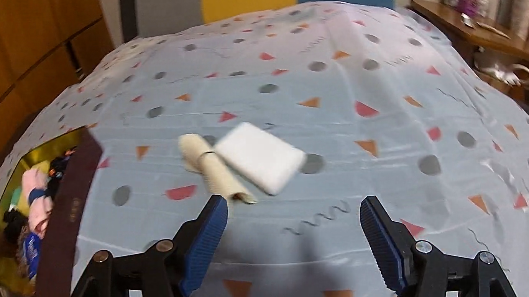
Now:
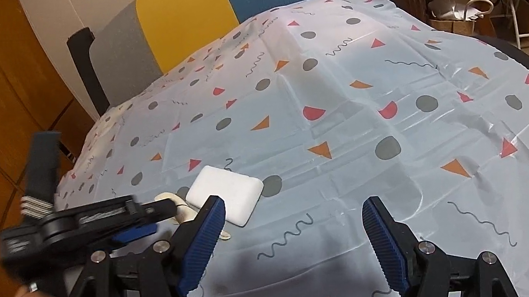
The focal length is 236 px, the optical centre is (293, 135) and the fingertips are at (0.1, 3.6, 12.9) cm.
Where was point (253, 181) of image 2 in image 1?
[297, 152]
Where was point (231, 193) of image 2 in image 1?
[270, 158]
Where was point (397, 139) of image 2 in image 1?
[439, 160]
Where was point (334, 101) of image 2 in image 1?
[387, 106]
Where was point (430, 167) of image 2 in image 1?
[460, 194]
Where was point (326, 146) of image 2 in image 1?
[373, 144]
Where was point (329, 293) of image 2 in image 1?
[351, 285]
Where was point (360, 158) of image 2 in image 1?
[403, 166]
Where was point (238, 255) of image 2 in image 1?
[261, 224]
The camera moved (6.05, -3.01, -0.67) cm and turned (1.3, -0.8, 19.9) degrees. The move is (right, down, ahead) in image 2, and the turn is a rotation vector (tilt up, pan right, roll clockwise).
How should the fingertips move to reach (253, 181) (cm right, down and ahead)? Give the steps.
In image 1: (297, 152)
Lens distortion: small
Corrected for the turn = (297, 152) rotated by (-1.3, 0.8, -19.9) degrees = (307, 154)
Disparity in x = 307 - 253 = 54 px
Pixels from centre = 307 - 293 = 14 px
Depth = (focal length * move right - pixels from centre * move ahead) / disparity = (236 * 6.05 - 14 * (-0.67)) / 54 = (1427.8 - (-9.38)) / 54 = 1437.18 / 54 = 26.6 cm
Right of the camera ≈ -4.7 cm
Down from the camera ≈ 5.3 cm
From the fingertips = (right, down, depth) - fingertips = (-4.7, 5.3, 26.6) - (0.1, 3.6, 12.9) = (-4.8, 1.7, 13.7) cm
Between the fingers? no
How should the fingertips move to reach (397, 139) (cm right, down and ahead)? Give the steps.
In image 1: (439, 160)
Lens distortion: too large to triangulate
Depth by eye ≈ 24.3 cm
Right of the camera ≈ 11.5 cm
Down from the camera ≈ 0.4 cm
From the fingertips = (right, down, depth) - fingertips = (11.5, 0.4, 24.3) - (0.1, 3.6, 12.9) = (11.4, -3.2, 11.4) cm
Between the fingers? no
